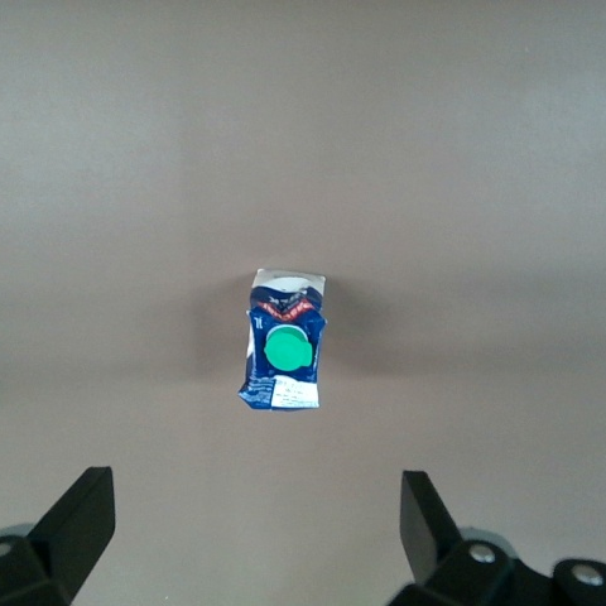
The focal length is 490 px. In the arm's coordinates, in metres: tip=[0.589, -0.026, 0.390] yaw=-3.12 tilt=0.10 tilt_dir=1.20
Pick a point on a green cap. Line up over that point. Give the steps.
Green cap: pixel (287, 350)
Going straight down, the gripper lands at: (286, 333)
Gap right in the image ≈ 0.000 m
Gap up in the image ≈ -0.013 m
Image right, in the arm's axes = (cos(yaw), sin(yaw)) = (cos(-3.12), sin(-3.12)) = (-1.000, -0.022)
Image up, in the arm's axes = (-sin(yaw), cos(yaw)) = (0.022, -1.000)
Move = gap right · image right + gap up · image up = 0.000 · (-1.000, -0.022) + (-0.013) · (0.022, -1.000) = (0.000, 0.013) m
New position = tip + move = (0.589, -0.026) + (0.000, 0.013) = (0.589, -0.013) m
Length of the move = √(0.000² + 0.013²) = 0.013 m
Lined up before moving (within 0.02 m)? 0.013 < 0.02, so yes
